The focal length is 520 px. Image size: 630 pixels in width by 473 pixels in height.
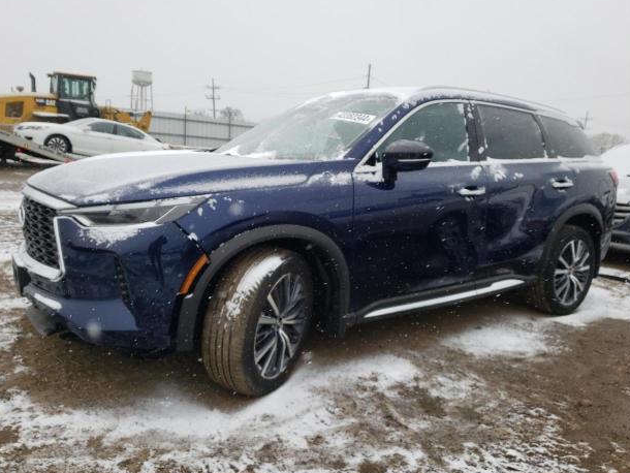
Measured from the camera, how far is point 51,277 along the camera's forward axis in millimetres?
2442

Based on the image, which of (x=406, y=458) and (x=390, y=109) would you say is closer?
(x=406, y=458)

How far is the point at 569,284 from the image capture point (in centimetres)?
433

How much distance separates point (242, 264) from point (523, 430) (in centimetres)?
157

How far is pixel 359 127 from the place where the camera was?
309 centimetres

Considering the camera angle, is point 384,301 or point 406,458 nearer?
point 406,458

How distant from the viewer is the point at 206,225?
2.34 meters

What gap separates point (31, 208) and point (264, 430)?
1.62m

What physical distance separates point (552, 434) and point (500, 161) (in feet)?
6.05

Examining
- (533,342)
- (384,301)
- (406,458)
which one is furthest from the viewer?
(533,342)

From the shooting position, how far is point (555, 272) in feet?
13.6

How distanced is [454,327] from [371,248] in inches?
56.2

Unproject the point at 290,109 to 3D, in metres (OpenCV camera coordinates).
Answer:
(-0.18, -0.93, 3.84)

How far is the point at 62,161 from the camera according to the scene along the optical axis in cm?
1424

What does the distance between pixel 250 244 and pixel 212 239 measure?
7.7 inches

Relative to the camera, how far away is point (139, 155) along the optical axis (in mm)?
2948

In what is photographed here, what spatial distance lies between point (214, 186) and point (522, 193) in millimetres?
2302

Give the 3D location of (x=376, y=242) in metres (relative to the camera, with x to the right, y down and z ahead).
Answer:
(0.34, 0.03, 2.92)

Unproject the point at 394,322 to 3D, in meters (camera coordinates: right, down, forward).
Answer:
(0.59, 0.65, 3.95)

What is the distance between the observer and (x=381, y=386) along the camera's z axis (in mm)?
2905

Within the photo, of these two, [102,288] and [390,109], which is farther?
[390,109]

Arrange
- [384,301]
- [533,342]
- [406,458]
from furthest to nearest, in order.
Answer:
1. [533,342]
2. [384,301]
3. [406,458]

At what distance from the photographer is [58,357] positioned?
2974 mm
